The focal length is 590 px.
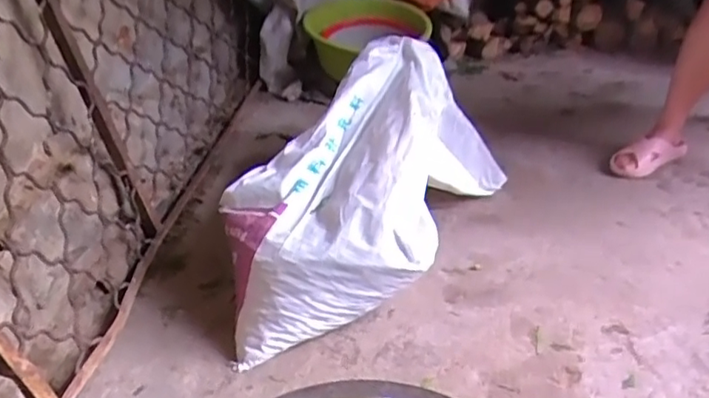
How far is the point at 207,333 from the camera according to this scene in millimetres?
1096

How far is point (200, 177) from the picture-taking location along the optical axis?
5.001 feet

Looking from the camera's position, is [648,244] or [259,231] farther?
[648,244]

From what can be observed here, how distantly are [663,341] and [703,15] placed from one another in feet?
2.530

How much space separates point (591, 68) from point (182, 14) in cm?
142.5

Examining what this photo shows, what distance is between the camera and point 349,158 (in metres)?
1.163

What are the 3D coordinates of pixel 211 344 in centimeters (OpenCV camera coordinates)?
(-26.0, 26.4, 107.1)

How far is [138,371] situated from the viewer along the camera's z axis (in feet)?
3.376

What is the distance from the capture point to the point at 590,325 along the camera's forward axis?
3.372 ft

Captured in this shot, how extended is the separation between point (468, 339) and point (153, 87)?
38.05 inches

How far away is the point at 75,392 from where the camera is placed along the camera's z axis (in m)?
0.976

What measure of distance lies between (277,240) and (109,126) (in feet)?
1.577

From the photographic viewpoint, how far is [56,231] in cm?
107.1

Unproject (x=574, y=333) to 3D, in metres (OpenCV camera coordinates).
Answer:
(0.381, 0.232, 1.022)

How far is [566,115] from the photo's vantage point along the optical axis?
191.6 cm

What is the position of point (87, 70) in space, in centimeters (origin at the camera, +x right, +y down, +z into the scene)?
(-52.9, -25.4, 117.1)

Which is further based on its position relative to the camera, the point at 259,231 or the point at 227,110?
the point at 227,110

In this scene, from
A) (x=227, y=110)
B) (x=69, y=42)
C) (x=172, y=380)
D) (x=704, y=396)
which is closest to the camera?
(x=704, y=396)

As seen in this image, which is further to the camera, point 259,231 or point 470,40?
point 470,40

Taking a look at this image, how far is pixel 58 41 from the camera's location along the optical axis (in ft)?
3.622

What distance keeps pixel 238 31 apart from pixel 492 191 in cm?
107.4

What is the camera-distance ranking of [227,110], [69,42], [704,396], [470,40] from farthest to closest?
[470,40] > [227,110] > [69,42] > [704,396]

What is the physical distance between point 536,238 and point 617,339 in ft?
1.115
